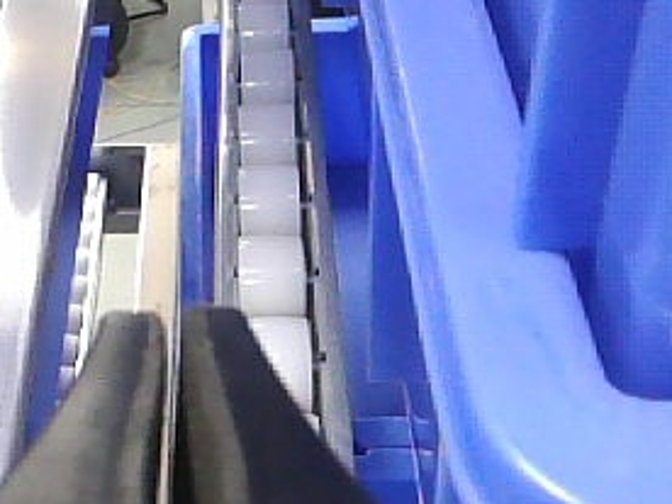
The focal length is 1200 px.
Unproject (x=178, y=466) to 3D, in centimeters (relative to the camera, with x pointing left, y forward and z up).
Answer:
(1.3, 10.1, -1.7)

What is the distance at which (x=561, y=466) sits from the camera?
14.7cm

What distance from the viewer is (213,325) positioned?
114mm

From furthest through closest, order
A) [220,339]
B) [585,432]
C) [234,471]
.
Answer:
[585,432], [220,339], [234,471]

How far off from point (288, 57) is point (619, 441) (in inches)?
14.61

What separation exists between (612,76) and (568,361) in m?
0.036

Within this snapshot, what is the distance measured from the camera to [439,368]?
16.8 centimetres

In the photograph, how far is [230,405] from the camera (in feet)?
0.319

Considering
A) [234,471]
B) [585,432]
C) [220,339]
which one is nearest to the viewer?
[234,471]

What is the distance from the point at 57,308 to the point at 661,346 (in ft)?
0.822

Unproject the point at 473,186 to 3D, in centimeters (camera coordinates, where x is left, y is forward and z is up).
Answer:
(-2.0, 18.2, 1.0)

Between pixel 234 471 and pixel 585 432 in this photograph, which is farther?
pixel 585 432

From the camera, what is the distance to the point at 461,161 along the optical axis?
18.7 cm

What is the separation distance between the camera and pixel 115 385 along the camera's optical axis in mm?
102

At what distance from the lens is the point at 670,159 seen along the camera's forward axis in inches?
5.61

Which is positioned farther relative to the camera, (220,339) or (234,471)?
(220,339)

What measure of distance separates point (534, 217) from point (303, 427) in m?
0.076

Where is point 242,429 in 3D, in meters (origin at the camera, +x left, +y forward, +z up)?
(0.007, 0.094, -0.013)

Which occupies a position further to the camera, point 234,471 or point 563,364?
point 563,364

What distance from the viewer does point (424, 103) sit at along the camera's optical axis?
0.197 m

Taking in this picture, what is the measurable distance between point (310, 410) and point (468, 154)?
0.685ft

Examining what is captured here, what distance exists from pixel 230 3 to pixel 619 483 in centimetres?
43.0

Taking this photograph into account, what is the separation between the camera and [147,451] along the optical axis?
0.306 feet
